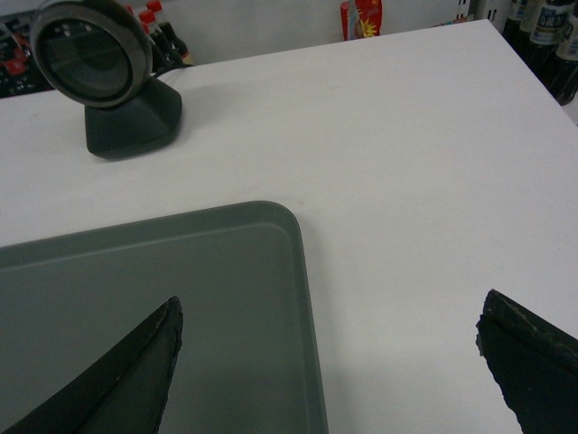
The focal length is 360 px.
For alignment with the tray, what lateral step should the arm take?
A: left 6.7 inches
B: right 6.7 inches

A

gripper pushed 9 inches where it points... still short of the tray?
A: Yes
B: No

B

